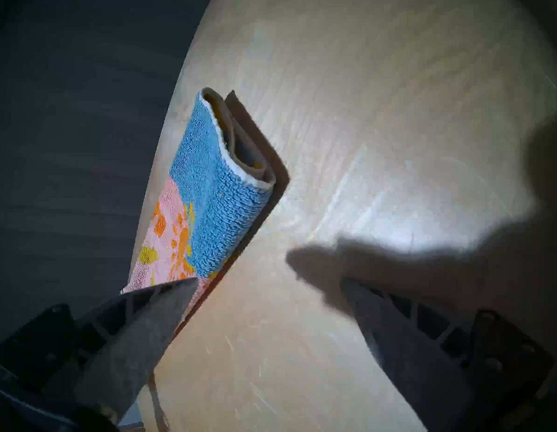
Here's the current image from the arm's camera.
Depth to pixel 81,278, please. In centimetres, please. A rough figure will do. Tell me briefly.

Somewhere near 117 cm.

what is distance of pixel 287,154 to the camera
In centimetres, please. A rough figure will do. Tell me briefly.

16 cm or so.

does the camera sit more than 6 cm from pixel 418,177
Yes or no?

yes

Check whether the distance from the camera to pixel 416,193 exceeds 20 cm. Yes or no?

no

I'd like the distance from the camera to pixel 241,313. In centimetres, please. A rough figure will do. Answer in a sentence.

The camera is 19 cm from pixel 241,313.

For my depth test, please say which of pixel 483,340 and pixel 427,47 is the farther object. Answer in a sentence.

Pixel 427,47 is farther.

